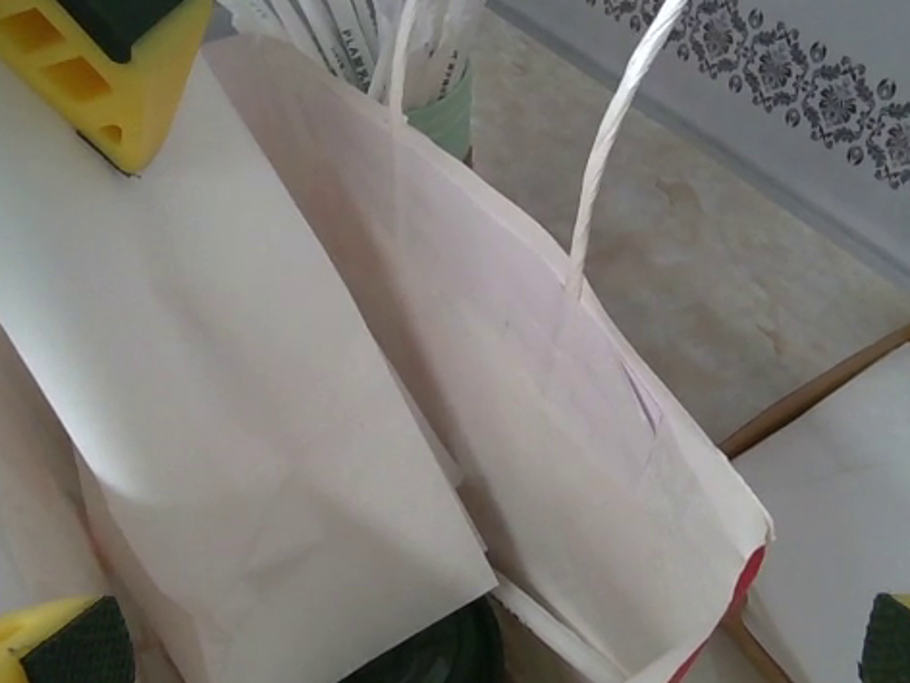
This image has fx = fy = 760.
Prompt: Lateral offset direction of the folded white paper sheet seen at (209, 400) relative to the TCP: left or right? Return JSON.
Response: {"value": "left"}

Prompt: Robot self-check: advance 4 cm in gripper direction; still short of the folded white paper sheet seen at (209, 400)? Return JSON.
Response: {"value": true}

